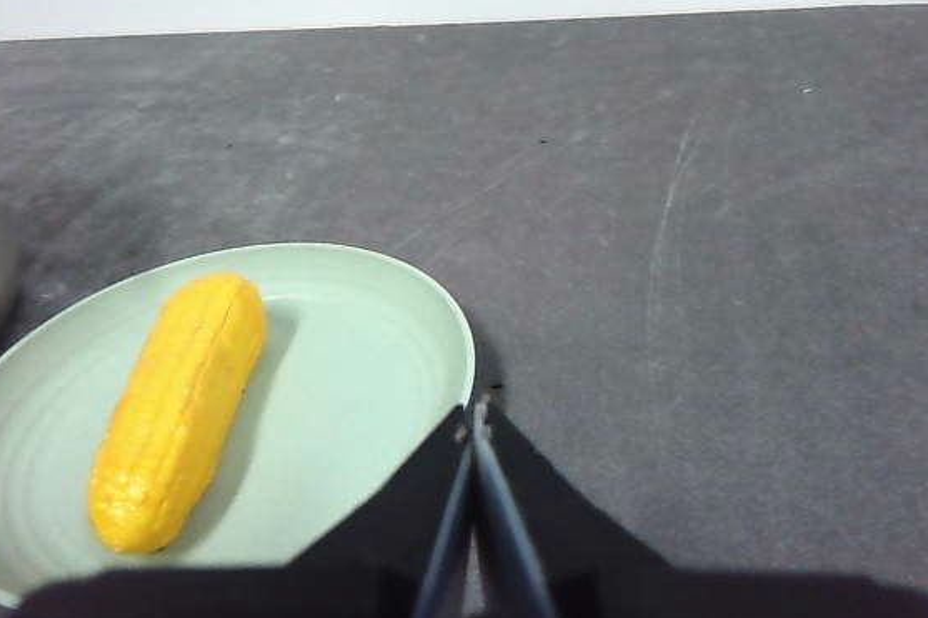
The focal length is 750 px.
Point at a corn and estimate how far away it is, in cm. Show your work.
Location: (155, 462)
Edge pixels: (123, 391), (227, 432)
Span in the image = sqrt((227 - 123)**2 + (432 - 391)**2) = 112 px
Real span ~ 3.9 cm
Distance = focal length * real span / span in the image = 750 * 3.9 / 112 = 26.1 cm
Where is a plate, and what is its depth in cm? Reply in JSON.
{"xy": [367, 362], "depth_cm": 32.6}
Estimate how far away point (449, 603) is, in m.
0.101
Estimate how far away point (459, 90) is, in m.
0.605
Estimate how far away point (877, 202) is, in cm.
40.9
